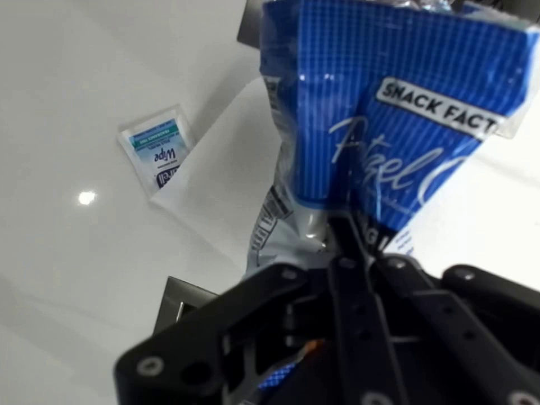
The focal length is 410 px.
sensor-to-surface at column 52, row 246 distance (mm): 341
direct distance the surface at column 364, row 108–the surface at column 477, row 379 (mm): 79
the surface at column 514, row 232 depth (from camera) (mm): 274
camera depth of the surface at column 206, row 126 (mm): 292
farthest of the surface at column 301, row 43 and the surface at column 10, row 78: surface at column 10, row 78
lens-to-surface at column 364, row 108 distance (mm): 124
